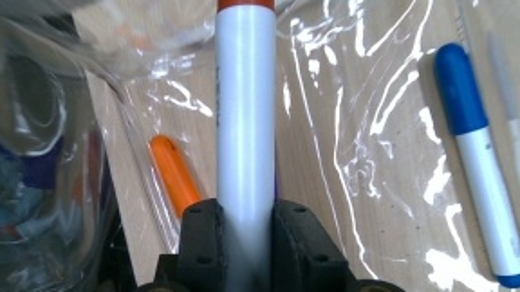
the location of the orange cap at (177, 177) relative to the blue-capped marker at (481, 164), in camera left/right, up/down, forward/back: 6 inches to the left, 0 inches down and 1 inch forward
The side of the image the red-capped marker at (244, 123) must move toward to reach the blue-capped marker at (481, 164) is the right.
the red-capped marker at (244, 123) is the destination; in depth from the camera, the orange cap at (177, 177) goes closer
